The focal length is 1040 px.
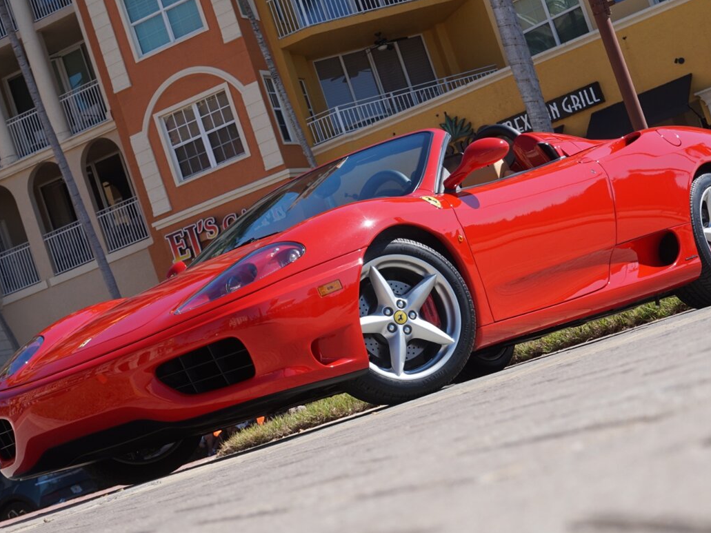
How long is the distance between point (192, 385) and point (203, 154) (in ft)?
68.1

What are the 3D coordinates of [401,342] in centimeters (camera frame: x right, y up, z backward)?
(19, -32, -435)

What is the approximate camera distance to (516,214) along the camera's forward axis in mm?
4847

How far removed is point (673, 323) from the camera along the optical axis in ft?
13.4

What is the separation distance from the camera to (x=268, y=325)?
13.4ft

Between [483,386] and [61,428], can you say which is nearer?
[483,386]

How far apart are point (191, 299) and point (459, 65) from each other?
23.8 metres

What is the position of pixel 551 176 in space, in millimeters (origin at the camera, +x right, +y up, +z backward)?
(965, 442, -5103)

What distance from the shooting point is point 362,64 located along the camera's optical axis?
2661cm

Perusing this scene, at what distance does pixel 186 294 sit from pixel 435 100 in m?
19.1

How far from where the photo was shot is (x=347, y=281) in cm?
419

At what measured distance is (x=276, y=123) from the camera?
23852 millimetres

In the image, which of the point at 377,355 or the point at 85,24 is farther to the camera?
the point at 85,24

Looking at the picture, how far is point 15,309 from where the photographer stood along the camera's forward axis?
28.7 m

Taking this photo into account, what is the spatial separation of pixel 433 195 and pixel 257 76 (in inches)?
776

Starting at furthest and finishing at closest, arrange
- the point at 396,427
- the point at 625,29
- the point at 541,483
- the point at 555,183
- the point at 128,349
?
the point at 625,29 > the point at 555,183 > the point at 128,349 > the point at 396,427 > the point at 541,483

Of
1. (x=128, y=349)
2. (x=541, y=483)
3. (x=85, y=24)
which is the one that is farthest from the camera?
(x=85, y=24)

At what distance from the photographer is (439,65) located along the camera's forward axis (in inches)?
1074

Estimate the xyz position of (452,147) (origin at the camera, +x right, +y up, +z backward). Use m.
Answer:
(1.86, 2.28, -19.96)

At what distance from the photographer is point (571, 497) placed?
2.82 feet

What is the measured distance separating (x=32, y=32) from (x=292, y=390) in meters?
26.2

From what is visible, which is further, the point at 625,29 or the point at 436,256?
the point at 625,29

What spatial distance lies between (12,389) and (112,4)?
21.9 metres
